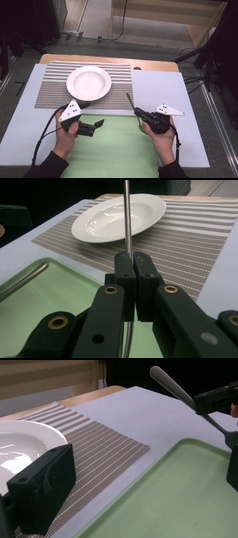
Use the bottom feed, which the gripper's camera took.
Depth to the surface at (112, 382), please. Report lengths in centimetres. 156.8 cm
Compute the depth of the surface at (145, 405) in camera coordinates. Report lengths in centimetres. 47.4 cm
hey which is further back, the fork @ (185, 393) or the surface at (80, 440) the surface at (80, 440)
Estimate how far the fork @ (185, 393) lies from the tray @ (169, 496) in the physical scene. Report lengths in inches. 5.4 in
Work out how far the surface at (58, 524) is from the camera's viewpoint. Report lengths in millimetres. 192 mm
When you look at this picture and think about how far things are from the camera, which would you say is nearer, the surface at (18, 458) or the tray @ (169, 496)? the tray @ (169, 496)
